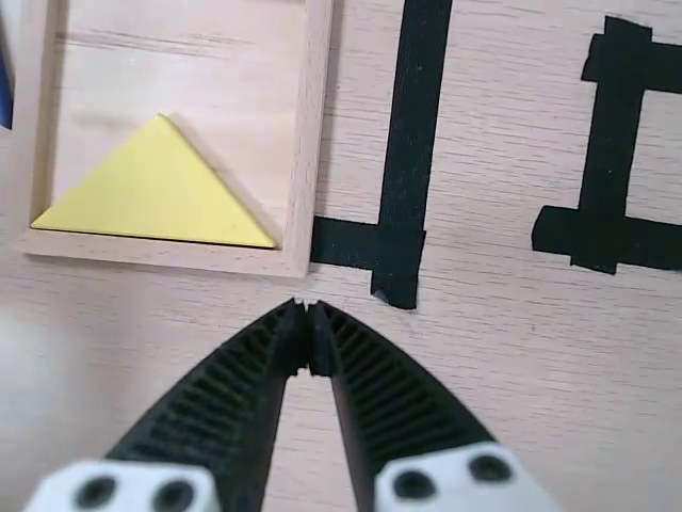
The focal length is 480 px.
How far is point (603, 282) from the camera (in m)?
0.20
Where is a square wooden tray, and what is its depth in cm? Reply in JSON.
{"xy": [232, 68], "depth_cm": 19.4}
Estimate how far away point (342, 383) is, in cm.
10.2
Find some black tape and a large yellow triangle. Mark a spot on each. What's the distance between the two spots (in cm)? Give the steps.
Black tape: at (626, 64), depth: about 19.2 cm
Large yellow triangle: at (152, 189), depth: about 18.8 cm
Offset across the image: about 19.3 cm
Depth offset = 19.2 - 18.8 = 0.4 cm
Total distance = sqrt(offset across the image^2 + depth offset^2) = sqrt(19.3^2 + 0.4^2) = 19.3 cm
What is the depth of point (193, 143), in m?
0.20
